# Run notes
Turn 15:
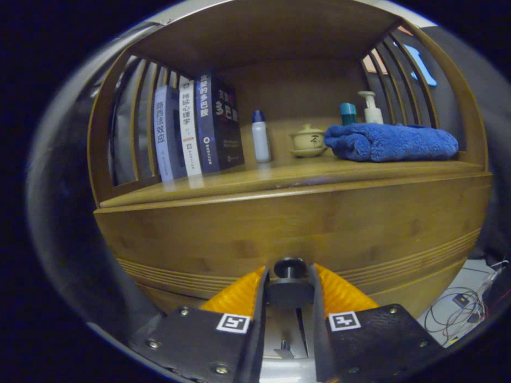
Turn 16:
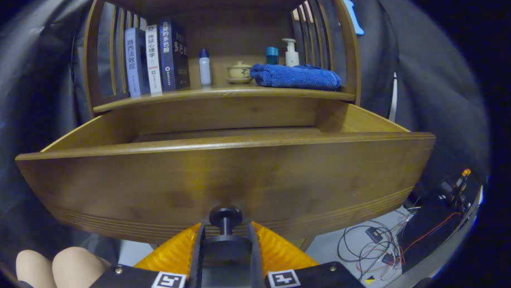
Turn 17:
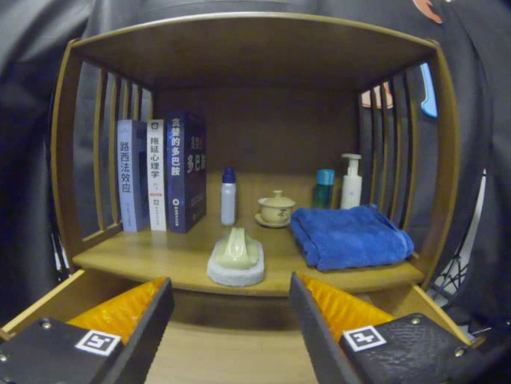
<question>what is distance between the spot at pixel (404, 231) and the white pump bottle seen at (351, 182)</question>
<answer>19.3 centimeters</answer>
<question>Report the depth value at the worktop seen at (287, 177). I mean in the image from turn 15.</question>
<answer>13.4 centimeters</answer>
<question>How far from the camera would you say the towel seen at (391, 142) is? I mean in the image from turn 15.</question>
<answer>14.2 centimeters</answer>
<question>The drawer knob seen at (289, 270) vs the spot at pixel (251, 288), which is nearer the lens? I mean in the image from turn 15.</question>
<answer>The spot at pixel (251, 288)</answer>
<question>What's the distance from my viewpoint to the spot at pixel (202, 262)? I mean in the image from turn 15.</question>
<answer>14.9 centimeters</answer>
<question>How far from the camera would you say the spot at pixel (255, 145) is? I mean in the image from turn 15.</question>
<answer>38.4 centimeters</answer>
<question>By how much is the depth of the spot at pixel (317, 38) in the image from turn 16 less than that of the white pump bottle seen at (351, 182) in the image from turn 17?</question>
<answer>10.9 centimeters</answer>
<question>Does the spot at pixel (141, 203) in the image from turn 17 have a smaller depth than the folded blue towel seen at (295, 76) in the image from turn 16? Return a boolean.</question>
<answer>False</answer>
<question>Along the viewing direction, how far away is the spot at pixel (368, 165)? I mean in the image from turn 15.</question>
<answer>14.3 centimeters</answer>
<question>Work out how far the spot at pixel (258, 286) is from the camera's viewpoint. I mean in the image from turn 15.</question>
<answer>10.2 centimeters</answer>
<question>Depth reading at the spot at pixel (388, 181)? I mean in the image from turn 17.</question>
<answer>43.9 centimeters</answer>
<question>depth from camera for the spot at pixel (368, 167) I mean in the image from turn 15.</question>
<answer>13.3 centimeters</answer>
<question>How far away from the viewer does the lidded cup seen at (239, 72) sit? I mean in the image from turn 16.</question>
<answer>49.7 centimeters</answer>
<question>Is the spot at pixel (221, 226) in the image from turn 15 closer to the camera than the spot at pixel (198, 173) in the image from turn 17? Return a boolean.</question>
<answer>True</answer>
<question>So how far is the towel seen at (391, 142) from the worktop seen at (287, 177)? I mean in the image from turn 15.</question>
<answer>12.6 centimeters</answer>
